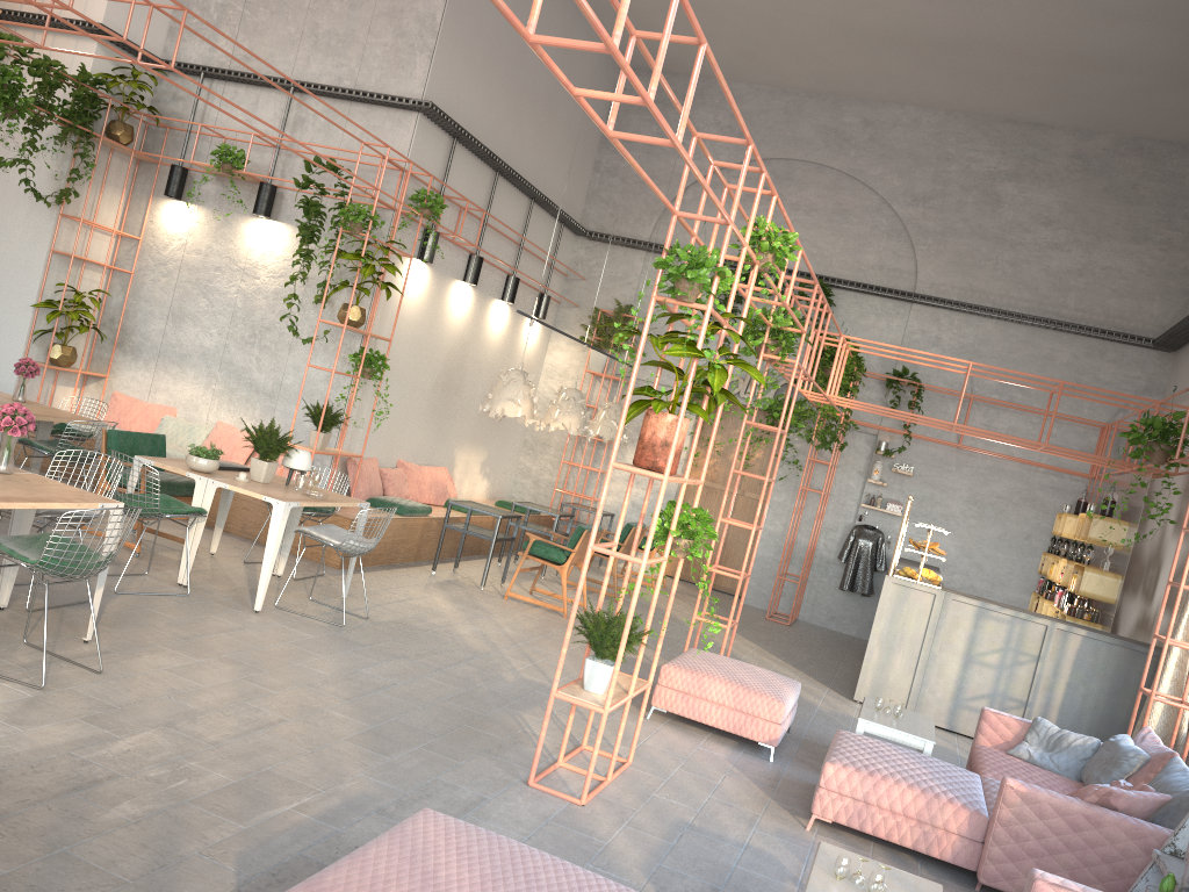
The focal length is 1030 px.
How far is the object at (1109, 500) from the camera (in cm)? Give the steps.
Endpoints: (1112, 482), (1108, 517)
Actual size ≈ 36.6 cm
Size in pixels = √((1112 − 1108)² + (517 − 482)²) = 35 px
Distance = focal length × actual size ÷ size in pixels = 1030 × 36.6 ÷ 35 = 1077.1 cm
